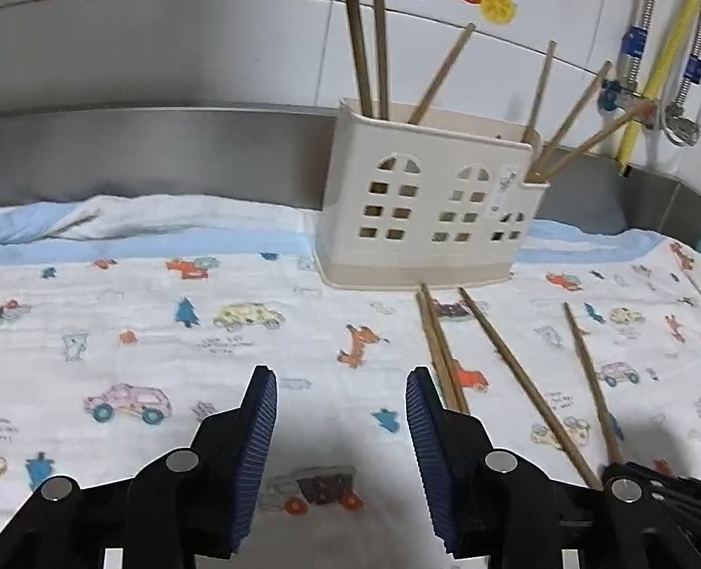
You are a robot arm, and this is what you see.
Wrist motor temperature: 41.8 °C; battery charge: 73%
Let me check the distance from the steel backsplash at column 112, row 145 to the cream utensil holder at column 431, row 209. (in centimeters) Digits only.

28.2

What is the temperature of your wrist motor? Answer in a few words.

41.8 °C

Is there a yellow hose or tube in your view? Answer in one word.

Yes

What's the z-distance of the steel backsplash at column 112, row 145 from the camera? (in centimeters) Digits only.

32.8

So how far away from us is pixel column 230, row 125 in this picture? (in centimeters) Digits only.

35.3

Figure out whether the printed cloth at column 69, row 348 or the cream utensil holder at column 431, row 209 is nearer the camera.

printed cloth

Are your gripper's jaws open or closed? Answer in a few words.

Open, with nothing between them

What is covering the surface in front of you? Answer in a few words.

A white cloth with printed pictures

